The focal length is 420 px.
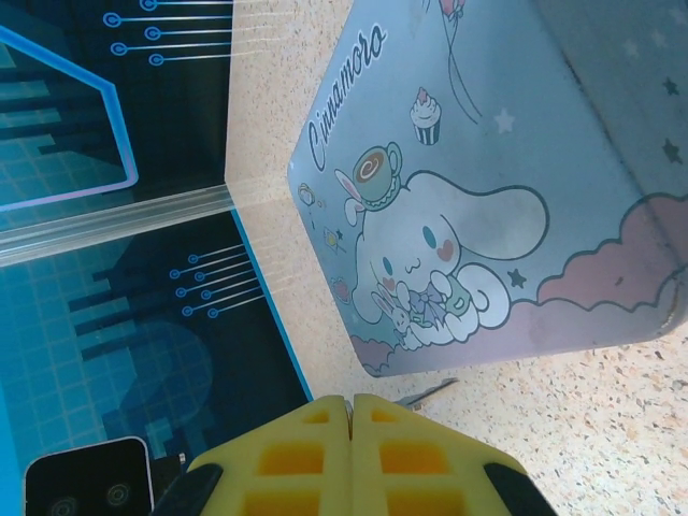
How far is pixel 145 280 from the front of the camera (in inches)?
28.87

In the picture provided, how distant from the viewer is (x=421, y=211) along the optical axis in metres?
0.144

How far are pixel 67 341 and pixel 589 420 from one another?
28.67 inches

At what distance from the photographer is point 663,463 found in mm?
172

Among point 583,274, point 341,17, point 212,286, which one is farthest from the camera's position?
point 212,286

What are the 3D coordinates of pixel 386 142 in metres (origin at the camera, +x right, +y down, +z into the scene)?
(0.015, -0.043, 0.150)

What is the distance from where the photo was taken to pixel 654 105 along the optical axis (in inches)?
3.55

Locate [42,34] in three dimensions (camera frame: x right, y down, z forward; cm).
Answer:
(-31.9, -23.9, 43.9)

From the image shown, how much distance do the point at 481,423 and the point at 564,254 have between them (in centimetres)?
21.2

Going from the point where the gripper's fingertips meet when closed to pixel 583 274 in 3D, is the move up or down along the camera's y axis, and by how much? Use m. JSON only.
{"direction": "up", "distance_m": 0.032}

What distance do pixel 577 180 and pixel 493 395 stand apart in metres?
0.198

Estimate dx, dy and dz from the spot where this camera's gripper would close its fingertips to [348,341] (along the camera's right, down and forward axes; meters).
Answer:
(0.002, 0.049, 0.356)

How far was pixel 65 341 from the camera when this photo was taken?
66.2 centimetres

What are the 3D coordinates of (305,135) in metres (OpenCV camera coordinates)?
(-0.020, -0.062, 0.208)

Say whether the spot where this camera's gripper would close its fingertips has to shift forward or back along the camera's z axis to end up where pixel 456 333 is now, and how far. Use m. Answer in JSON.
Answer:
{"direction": "forward", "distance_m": 0.054}

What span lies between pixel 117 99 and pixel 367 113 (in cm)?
51.8

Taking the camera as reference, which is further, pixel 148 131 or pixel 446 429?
pixel 148 131

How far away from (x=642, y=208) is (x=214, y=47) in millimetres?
570

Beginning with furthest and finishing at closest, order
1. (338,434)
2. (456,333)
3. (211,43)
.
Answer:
(211,43) → (456,333) → (338,434)

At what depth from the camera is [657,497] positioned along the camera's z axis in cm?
17.9

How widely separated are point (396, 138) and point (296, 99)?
274mm

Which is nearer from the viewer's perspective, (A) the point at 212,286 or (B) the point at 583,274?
(B) the point at 583,274

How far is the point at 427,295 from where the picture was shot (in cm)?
15.6

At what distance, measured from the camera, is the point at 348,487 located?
59 millimetres

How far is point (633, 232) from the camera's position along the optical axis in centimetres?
8.4

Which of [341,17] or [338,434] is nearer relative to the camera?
[338,434]

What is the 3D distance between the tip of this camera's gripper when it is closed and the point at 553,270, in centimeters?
6.1
